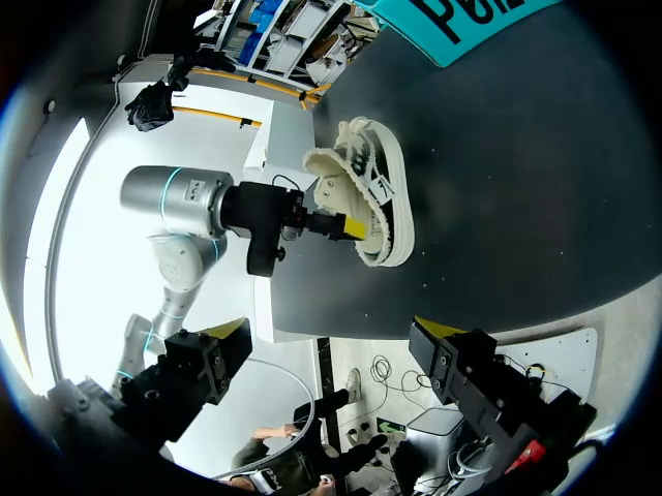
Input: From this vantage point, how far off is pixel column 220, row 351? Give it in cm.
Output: 7.5cm
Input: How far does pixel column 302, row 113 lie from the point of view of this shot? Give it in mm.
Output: 603mm
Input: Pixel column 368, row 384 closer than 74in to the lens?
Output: Yep
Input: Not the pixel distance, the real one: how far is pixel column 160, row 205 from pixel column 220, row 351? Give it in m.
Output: 0.251m
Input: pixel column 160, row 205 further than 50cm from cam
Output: Nope
